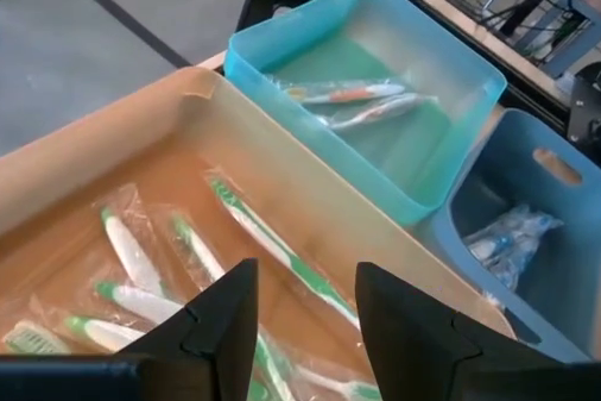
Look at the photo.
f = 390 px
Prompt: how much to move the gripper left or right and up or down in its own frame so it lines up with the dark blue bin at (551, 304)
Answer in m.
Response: Right 0.215m / down 0.116m.

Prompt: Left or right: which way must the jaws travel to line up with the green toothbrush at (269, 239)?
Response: Left.

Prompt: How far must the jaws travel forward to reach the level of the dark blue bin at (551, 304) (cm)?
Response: About 17.0cm.

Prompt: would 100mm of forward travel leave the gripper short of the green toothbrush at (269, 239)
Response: Yes.

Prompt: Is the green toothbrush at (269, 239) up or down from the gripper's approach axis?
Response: Down.

